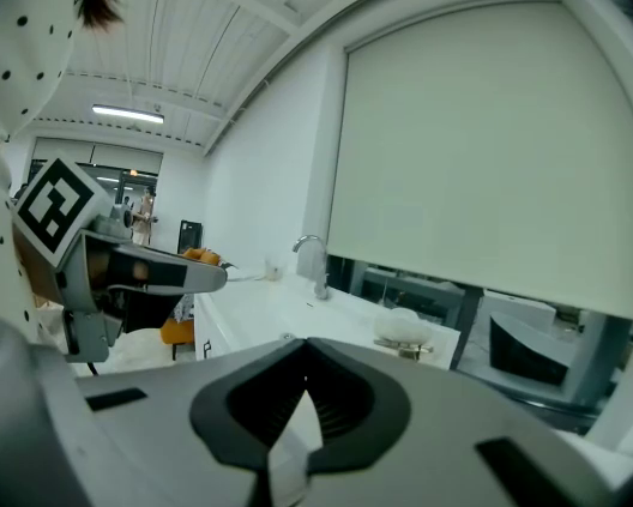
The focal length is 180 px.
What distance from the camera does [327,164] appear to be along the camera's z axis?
993 millimetres

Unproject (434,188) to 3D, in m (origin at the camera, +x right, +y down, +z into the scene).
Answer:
(0.483, -0.258, 0.638)

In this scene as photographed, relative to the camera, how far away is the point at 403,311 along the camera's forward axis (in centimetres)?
47.5

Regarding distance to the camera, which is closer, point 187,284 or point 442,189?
point 187,284

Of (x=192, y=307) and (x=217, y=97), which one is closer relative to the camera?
(x=192, y=307)

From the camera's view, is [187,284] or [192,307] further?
[192,307]

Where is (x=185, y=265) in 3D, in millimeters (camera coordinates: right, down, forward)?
(-110, 11, 131)

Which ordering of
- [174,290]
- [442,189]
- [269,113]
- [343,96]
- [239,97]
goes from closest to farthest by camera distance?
[174,290] < [442,189] < [343,96] < [269,113] < [239,97]

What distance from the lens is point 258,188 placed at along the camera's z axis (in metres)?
1.37

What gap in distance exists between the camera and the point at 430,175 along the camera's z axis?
0.65 meters

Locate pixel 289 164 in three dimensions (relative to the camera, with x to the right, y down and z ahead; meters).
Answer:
(-0.171, -0.569, 1.072)

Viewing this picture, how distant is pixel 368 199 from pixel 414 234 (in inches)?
11.41

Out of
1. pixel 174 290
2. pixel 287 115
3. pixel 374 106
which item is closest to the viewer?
pixel 174 290

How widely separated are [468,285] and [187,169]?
4.96 m

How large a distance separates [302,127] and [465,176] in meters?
0.94

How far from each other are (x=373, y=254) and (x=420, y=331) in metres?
0.48

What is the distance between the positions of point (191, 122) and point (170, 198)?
172.2cm

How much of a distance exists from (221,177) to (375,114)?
2.34 m

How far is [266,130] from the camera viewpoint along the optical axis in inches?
53.91

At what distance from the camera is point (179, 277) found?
0.417 feet

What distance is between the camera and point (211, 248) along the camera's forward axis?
2.41 m

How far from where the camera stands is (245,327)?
1.755 feet

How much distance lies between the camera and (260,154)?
1.40 meters
